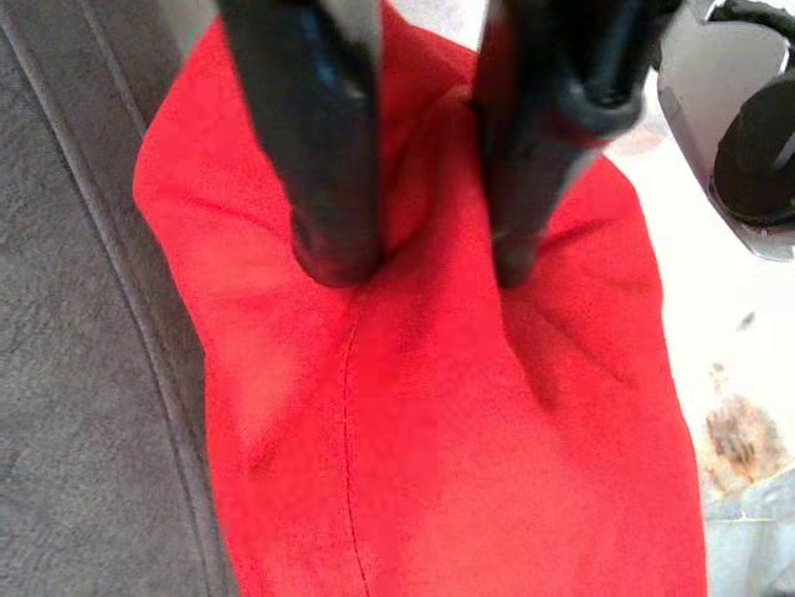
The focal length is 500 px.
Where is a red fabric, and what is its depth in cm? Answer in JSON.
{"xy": [426, 432], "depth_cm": 7.4}
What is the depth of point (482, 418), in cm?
7.5
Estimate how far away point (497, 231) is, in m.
0.08
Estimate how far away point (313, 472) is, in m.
0.09
